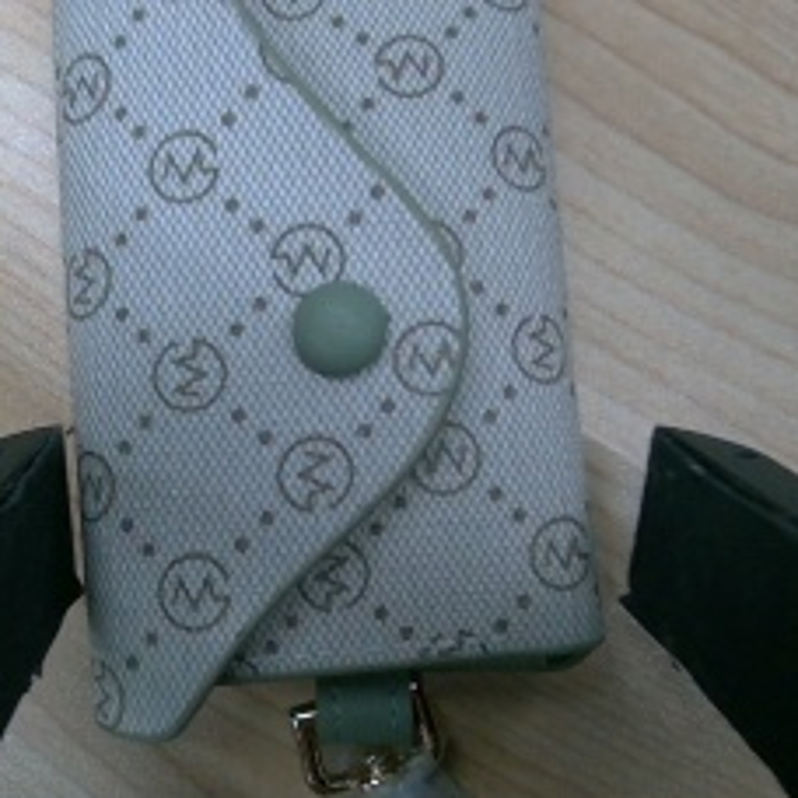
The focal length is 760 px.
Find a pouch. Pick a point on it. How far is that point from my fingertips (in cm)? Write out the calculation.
Where the fingertips would meet: at (349, 463), depth ≈ 11.2 cm
Pouch: at (320, 330), depth ≈ 8.4 cm
Ahead = object depth − fingertip depth = 8.4 − 11.2 = -2.8 cm
Right of the fingertips ≈ -0.5 cm
Down from the fingertips ≈ -1.6 cm
Distance = √(ahead² + right² + down²) = √((-2.8)² + (-0.5)² + (-1.6)²) = 3.3 cm
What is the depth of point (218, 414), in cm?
8.7
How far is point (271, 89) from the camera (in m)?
0.088
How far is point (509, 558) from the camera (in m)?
0.088
